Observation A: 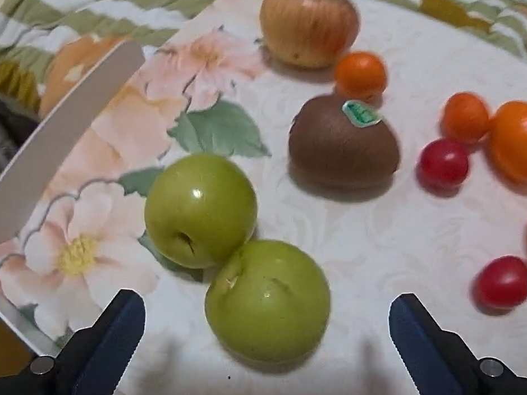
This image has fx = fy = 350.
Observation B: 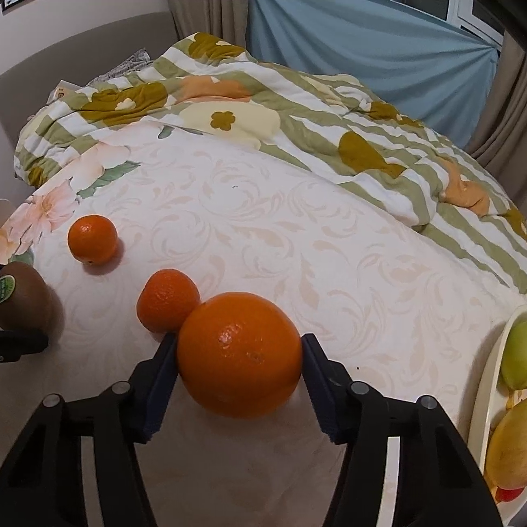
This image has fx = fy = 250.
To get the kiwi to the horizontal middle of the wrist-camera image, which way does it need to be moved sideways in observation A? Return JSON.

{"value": "left"}

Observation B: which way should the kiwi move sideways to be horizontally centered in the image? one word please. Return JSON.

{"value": "right"}

